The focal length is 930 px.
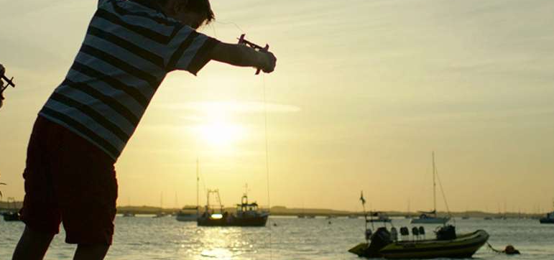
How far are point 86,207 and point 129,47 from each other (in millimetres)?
644

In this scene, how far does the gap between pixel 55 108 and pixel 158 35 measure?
19.9 inches

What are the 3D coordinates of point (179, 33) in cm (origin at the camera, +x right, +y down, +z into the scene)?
(-37, -37, 358)

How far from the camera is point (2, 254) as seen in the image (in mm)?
45933

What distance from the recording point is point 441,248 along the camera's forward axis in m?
44.2

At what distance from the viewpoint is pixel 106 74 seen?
3621mm

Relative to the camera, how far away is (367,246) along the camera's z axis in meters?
46.8

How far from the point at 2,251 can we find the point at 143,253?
310 inches

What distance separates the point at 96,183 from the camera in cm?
359

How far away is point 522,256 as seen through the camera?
175 ft

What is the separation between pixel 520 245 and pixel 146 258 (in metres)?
36.2

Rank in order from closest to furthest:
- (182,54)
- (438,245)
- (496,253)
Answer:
(182,54) → (438,245) → (496,253)

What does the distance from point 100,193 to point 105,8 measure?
0.77 meters

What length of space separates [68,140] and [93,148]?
3.9 inches

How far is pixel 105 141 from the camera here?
3.59m

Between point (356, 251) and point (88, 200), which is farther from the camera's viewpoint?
point (356, 251)

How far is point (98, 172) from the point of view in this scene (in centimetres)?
359

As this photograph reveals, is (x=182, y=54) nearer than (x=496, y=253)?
Yes

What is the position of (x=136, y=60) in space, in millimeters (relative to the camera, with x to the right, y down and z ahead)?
(-550, -271, 3613)

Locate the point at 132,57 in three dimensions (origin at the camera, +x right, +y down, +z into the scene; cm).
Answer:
(-56, -29, 362)

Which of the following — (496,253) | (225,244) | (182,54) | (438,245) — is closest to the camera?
(182,54)

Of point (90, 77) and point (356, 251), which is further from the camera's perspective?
point (356, 251)

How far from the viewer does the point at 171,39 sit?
3588 mm
